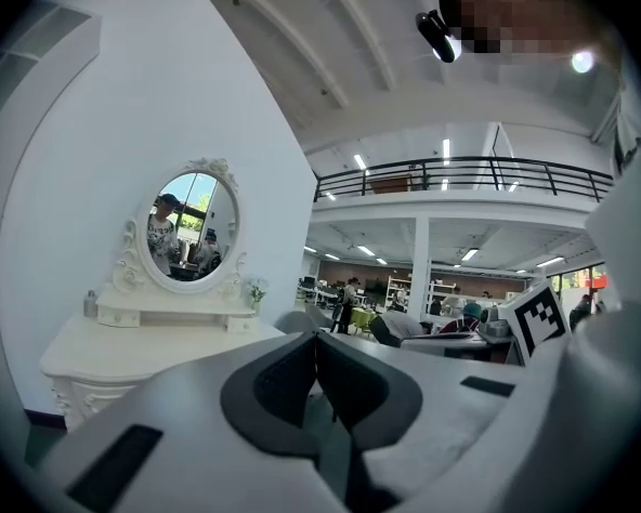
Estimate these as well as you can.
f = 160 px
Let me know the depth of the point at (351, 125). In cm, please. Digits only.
371.8
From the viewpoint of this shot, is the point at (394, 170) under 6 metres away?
yes
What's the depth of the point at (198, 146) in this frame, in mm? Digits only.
617
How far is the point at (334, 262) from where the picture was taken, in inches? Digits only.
239.9
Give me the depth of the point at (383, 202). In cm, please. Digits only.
313.1
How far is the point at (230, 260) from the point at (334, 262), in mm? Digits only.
5347
